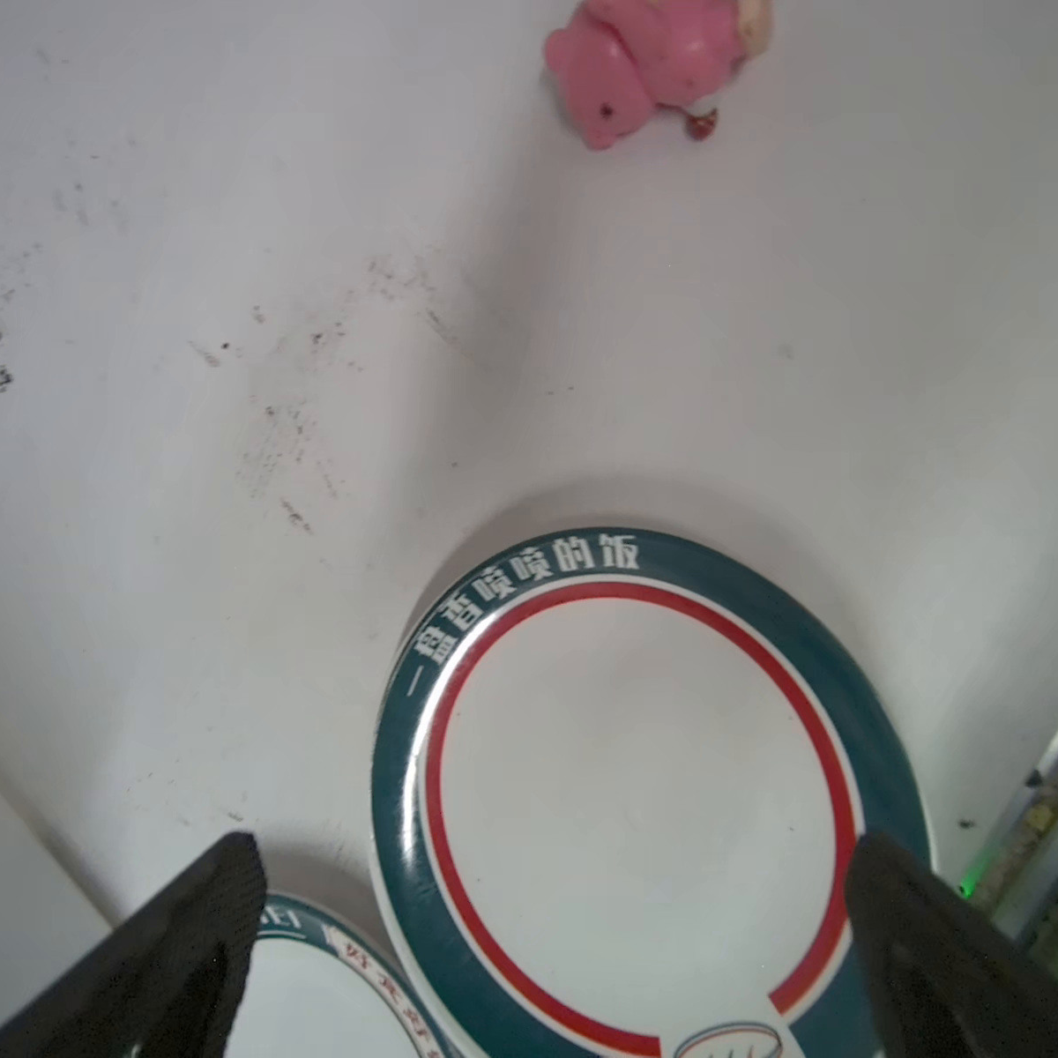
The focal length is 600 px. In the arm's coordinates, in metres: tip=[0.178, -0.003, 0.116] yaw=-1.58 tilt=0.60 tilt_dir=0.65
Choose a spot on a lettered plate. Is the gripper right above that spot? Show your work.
Lettered plate: at (638, 765)
Spot straight below the gripper: (677, 681)
Offset right in the image: about -0.013 m
Offset up in the image: about -0.028 m
Image right, in the arm's axes = (cos(yaw), sin(yaw)) = (cos(-1.58), sin(-1.58)) = (-0.009, -1.000)
Image up, in the arm's axes = (-sin(yaw), cos(yaw)) = (1.000, -0.009)
Move = offset right * image right + offset up * image up = -0.013 * (-0.009, -1.000) + (-0.028) * (1.000, -0.009) = (-0.028, 0.013) m
New position = tip + move = (0.178, -0.003) + (-0.028, 0.013) = (0.150, 0.010) m
Length of the move = sqrt((-0.028)^2 + 0.013^2) = 0.031 m
Lined up (within 0.02 m)? 0.031 >= 0.02, so no
